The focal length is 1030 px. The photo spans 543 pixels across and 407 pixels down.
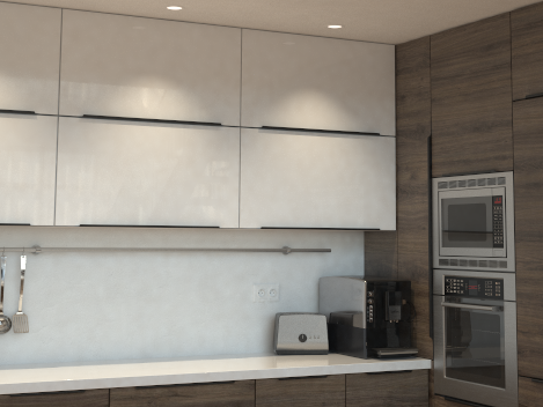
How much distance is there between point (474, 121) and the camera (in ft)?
15.1

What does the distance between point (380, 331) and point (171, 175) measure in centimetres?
124

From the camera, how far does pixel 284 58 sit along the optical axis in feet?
16.1

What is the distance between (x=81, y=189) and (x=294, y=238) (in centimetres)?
126

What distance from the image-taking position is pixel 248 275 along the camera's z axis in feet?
16.9

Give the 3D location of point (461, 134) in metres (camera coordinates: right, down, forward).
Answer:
(0.87, -0.32, 4.69)

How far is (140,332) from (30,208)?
88 cm

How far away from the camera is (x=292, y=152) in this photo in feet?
16.1

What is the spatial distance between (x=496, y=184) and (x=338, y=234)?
1123mm

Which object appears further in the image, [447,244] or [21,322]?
[447,244]

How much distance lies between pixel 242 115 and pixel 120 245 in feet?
2.74

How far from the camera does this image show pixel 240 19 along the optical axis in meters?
4.62

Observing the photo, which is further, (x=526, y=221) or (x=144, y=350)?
(x=144, y=350)

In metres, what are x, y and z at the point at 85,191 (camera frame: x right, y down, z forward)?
(-0.80, -0.05, 4.45)

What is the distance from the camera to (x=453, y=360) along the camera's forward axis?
20.5 feet

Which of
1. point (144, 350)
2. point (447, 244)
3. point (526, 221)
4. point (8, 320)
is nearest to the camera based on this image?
point (526, 221)

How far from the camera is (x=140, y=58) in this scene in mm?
4581

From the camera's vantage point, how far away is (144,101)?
4.58 meters

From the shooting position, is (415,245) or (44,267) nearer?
(44,267)

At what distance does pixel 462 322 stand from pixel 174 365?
230cm

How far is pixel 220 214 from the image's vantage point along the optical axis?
4736 millimetres

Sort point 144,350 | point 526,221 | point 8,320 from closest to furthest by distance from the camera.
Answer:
point 526,221
point 8,320
point 144,350

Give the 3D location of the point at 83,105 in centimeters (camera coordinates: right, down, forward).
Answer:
(-82, -43, 446)
